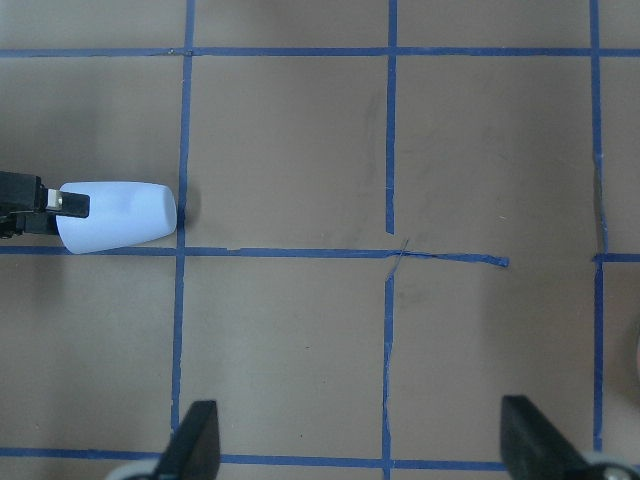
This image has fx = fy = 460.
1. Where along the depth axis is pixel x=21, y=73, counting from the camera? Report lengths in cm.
55.6 cm or so.
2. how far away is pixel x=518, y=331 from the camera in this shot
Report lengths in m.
About 0.531 m.
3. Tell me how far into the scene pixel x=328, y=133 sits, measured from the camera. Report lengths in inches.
I'd estimate 21.4 in.
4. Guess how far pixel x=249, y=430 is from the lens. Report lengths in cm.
Maybe 53.9 cm.
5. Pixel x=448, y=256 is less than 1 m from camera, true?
Yes.
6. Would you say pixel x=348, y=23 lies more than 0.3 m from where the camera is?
Yes.
